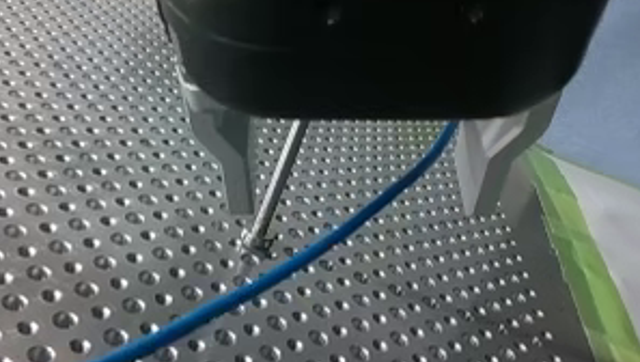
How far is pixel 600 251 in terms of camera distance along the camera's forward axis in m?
0.509

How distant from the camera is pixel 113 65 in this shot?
18.58 inches

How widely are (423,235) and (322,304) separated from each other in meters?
0.124

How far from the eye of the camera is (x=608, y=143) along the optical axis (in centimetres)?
88.1

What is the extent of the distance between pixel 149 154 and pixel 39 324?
155 mm

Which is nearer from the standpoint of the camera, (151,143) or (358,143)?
(151,143)

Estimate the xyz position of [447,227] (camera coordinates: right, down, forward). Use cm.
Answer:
(8.6, 3.1, 44.4)

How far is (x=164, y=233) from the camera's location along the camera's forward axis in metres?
0.319

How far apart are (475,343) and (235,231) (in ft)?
0.449

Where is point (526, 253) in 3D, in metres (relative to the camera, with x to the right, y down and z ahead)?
(0.143, 0.050, 0.455)

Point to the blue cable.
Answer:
(276, 272)

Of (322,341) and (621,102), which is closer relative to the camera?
(322,341)

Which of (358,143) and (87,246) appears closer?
(87,246)

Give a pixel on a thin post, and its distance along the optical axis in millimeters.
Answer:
(276, 184), 326 millimeters

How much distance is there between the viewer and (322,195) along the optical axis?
16.40 inches

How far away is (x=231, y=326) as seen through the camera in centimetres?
28.0

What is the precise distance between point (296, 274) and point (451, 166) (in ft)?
0.830

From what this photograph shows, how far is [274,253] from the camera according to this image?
341 mm

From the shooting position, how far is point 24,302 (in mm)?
252
